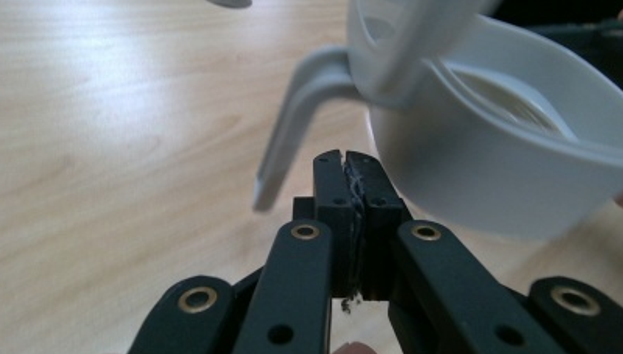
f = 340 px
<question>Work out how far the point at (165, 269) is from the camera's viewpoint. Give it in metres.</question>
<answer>0.141</answer>
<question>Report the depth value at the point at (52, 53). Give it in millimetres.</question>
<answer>209</answer>
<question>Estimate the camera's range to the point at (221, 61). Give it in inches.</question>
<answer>9.9</answer>
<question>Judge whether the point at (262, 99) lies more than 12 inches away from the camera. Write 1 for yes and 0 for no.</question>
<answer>0</answer>
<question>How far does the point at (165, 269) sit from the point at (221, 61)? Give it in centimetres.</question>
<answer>16.7</answer>
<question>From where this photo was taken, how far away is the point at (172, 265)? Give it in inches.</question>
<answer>5.6</answer>
